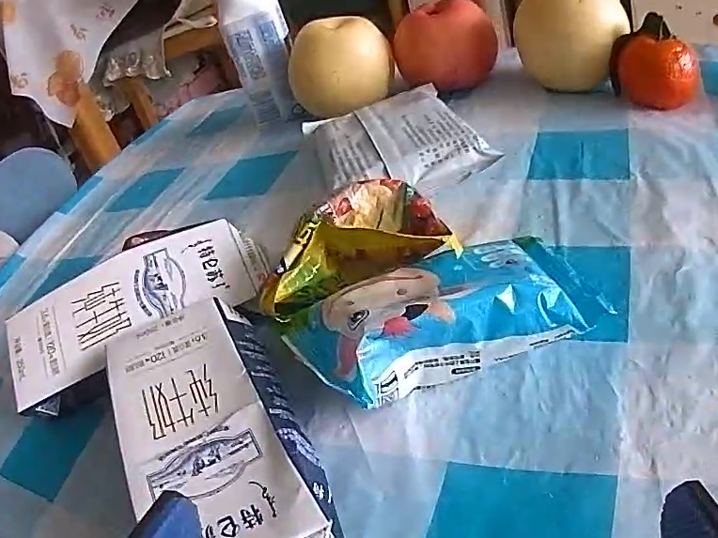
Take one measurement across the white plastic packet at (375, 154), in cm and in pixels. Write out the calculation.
Physical size ≈ 8.5 cm
Endpoints: (324, 171), (469, 125)
Apparent size = sqrt((469 - 324)^2 + (171 - 125)^2) = 152 px
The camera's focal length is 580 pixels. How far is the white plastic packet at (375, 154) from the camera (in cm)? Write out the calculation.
Depth = focal length * physical size / apparent size = 580 * 8.5 / 152 = 32.4 cm
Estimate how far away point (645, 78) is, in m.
0.315
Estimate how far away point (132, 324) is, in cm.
23.6
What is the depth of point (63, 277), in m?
0.353
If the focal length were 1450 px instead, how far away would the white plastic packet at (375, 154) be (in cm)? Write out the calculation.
Depth = focal length * physical size / apparent size = 1450 * 8.5 / 152 = 81.1 cm
